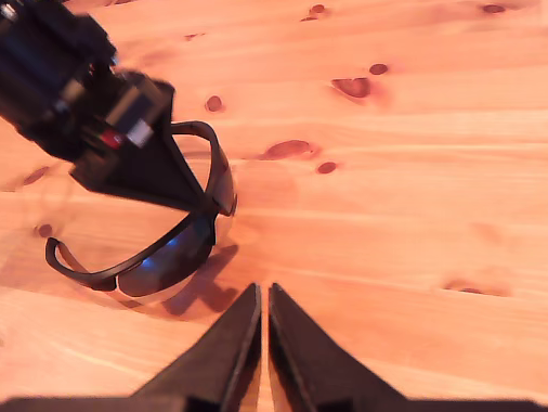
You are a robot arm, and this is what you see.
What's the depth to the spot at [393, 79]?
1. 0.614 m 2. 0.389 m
2
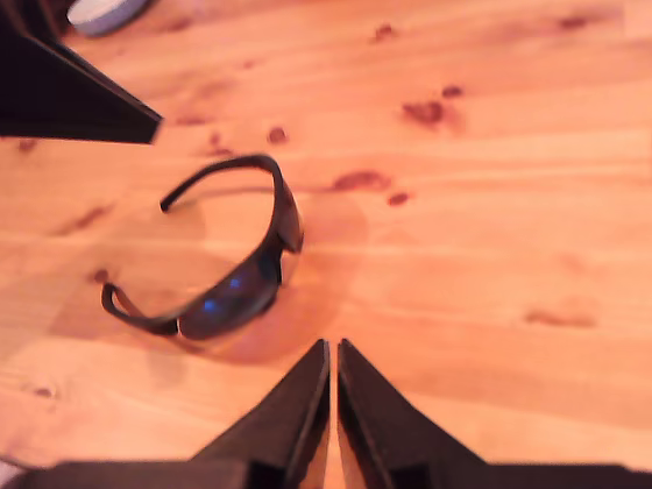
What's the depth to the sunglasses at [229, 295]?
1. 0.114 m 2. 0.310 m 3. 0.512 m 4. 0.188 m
2
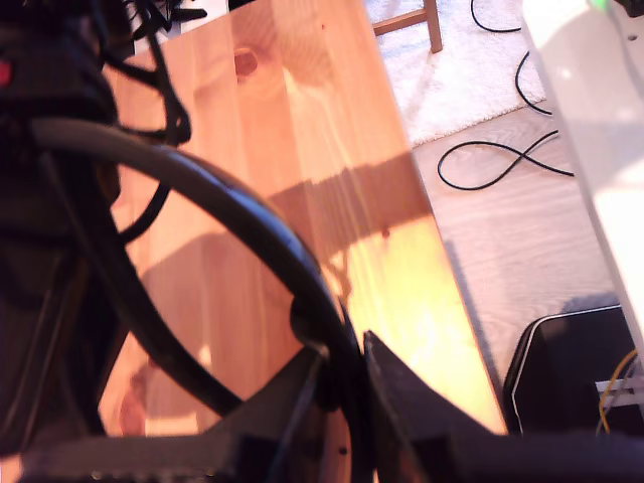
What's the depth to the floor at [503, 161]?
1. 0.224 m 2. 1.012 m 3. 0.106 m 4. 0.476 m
2
